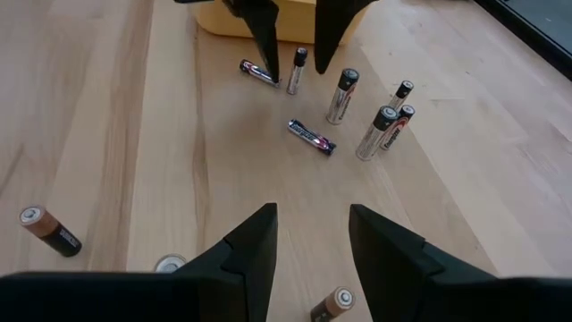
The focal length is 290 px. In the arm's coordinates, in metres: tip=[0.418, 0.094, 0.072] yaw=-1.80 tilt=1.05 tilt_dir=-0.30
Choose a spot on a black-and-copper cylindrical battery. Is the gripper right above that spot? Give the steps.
Black-and-copper cylindrical battery: pixel (38, 222)
Where the gripper would land: (291, 277)
Gap right in the picture: about -0.117 m
Gap up in the picture: about 0.005 m
Picture right, in the arm's axes = (cos(yaw), sin(yaw)) = (cos(-1.80), sin(-1.80)) = (-0.227, -0.974)
Picture up, in the arm's axes = (-sin(yaw), cos(yaw)) = (0.974, -0.227)
Move = gap right * picture right + gap up * picture up = -0.117 * (-0.227, -0.974) + 0.005 * (0.974, -0.227) = (0.031, 0.113) m
Goal = tip + move = (0.418, 0.094) + (0.031, 0.113) = (0.449, 0.207) m
Distance to move = sqrt(0.031^2 + 0.113^2) = 0.117 m
Lined up (within 0.02 m)? 0.117 >= 0.02, so no
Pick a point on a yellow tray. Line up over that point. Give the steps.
Yellow tray: pixel (217, 21)
Where the gripper would land: (291, 277)
Gap right in the picture: about -0.077 m
Gap up in the picture: about 0.240 m
Picture right, in the arm's axes = (cos(yaw), sin(yaw)) = (cos(-1.80), sin(-1.80)) = (-0.227, -0.974)
Picture up, in the arm's axes = (-sin(yaw), cos(yaw)) = (0.974, -0.227)
Move = gap right * picture right + gap up * picture up = -0.077 * (-0.227, -0.974) + 0.240 * (0.974, -0.227) = (0.251, 0.021) m
Goal = tip + move = (0.418, 0.094) + (0.251, 0.021) = (0.669, 0.115) m
Distance to move = sqrt(0.251^2 + 0.021^2) = 0.252 m
Lined up to begin with (within 0.02 m)? 0.252 >= 0.02, so no
